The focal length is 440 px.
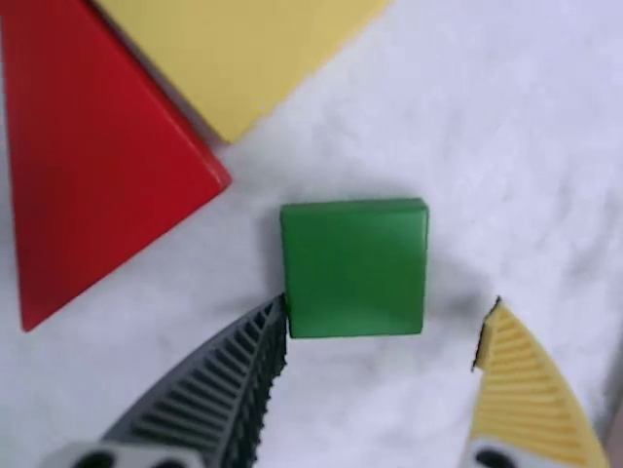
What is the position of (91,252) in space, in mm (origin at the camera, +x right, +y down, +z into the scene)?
(-53, 4, 107)

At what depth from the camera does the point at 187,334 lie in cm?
12.6

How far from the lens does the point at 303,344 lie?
0.127 m

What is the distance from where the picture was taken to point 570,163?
110 mm

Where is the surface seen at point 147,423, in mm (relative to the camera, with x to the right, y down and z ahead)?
(-30, 35, 82)

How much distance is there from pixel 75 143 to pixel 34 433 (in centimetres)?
9.8

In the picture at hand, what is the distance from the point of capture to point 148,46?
9.1 cm

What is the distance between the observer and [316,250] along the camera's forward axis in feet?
0.351

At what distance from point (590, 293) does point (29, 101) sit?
0.486 feet

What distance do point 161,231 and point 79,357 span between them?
53 mm

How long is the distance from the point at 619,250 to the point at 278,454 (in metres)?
0.116

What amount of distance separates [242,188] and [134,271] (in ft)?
0.125

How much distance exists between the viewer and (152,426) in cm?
8.2

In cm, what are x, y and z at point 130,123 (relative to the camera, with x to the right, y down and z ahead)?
(-3.9, -2.5, 9.7)

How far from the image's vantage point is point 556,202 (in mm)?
113

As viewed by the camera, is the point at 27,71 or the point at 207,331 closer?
the point at 27,71

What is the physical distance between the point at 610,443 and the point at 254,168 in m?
0.139

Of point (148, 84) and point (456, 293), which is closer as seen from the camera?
point (148, 84)

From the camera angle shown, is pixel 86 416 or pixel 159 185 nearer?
pixel 159 185

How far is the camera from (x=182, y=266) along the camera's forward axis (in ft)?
0.388

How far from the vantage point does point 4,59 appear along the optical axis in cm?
9.3
